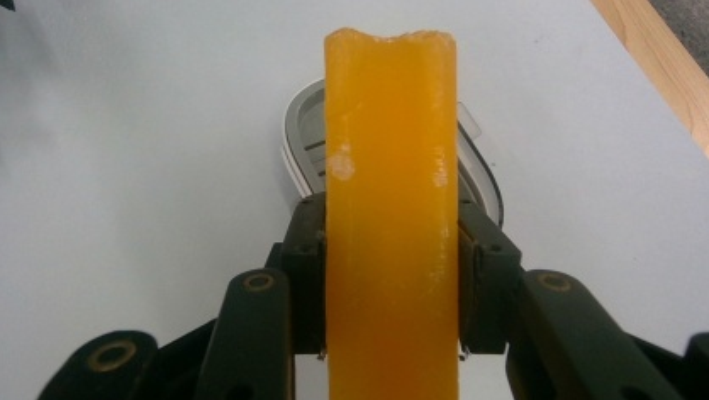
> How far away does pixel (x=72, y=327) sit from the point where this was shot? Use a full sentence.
Along the camera's viewing axis, pixel (x=72, y=327) is 8.6 inches out.
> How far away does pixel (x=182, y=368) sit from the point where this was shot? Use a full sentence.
Along the camera's viewing axis, pixel (x=182, y=368) is 2.5 inches out.
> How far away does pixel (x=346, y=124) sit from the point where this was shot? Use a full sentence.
Along the camera's viewing axis, pixel (x=346, y=124) is 3.2 inches out.
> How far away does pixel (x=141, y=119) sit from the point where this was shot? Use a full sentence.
Along the camera's viewing axis, pixel (x=141, y=119) is 9.7 inches out.
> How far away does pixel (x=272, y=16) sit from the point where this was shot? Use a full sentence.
Along the camera's viewing axis, pixel (x=272, y=16) is 10.4 inches out.
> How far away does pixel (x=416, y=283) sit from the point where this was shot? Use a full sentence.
Along the camera's viewing axis, pixel (x=416, y=283) is 3.1 inches out.
